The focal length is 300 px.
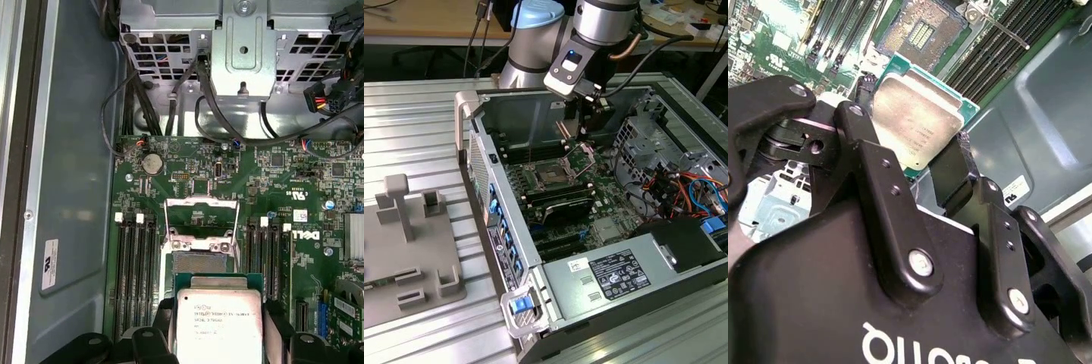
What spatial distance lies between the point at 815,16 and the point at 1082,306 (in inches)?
9.89

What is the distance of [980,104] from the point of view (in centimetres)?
28.9

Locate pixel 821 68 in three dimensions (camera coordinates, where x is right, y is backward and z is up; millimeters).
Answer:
(-73, -243, 94)

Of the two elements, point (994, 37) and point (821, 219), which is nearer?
point (821, 219)

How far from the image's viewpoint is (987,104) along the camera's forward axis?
0.948ft

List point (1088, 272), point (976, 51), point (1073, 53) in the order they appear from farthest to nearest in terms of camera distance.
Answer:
point (1088, 272) > point (976, 51) > point (1073, 53)

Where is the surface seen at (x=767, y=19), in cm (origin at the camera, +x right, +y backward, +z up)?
(-11.5, -23.2, 13.1)

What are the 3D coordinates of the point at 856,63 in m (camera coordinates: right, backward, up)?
(-0.047, -0.258, 0.103)

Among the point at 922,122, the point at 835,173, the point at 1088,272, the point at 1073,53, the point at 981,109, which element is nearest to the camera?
the point at 835,173

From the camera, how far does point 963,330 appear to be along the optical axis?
0.070 m

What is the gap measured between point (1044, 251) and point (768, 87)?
112 mm

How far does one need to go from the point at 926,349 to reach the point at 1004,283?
0.028 meters

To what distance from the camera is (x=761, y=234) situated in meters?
0.291

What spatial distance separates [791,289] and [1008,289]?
0.053 metres

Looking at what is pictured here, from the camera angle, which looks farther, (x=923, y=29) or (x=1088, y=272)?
(x=1088, y=272)

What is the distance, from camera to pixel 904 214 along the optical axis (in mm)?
77

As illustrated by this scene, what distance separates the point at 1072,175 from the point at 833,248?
0.531 feet

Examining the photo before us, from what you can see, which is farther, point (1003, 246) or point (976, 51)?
point (976, 51)

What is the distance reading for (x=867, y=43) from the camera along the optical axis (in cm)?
24.5

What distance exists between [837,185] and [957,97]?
0.252ft

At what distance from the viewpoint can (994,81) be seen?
0.271 m

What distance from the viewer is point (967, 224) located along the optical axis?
0.371 ft

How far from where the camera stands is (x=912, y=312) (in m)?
0.065
